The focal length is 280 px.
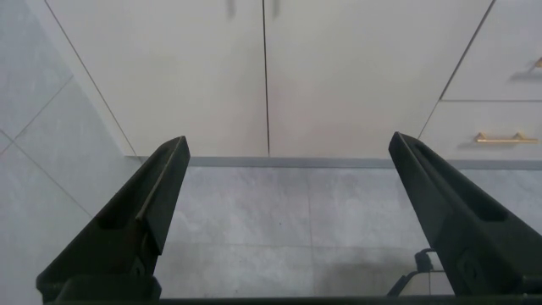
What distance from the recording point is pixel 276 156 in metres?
0.85

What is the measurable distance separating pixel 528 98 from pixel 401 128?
0.29m

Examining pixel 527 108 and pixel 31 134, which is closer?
pixel 31 134

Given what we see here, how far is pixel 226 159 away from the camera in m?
0.97

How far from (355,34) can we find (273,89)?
0.21m

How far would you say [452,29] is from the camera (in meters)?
0.54

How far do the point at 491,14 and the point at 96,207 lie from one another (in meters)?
1.01

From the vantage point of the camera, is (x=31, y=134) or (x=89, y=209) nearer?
(x=31, y=134)

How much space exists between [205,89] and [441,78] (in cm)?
55.2

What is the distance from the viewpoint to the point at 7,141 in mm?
487

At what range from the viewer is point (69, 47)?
58.6 centimetres

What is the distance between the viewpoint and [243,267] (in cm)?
76.2

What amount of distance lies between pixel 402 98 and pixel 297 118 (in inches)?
10.34

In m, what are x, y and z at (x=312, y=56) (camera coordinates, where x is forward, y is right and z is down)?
(0.590, 0.088, -0.215)

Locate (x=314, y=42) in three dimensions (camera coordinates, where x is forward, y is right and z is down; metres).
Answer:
(0.566, 0.088, -0.235)

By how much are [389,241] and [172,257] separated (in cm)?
63.0

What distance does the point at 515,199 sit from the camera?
2.843 feet

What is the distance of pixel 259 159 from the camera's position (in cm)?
96.5

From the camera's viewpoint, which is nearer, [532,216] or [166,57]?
[166,57]

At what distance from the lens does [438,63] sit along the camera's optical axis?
23.46 inches

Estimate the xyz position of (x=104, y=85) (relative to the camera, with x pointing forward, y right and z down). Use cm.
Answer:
(65.8, -40.7, -17.3)
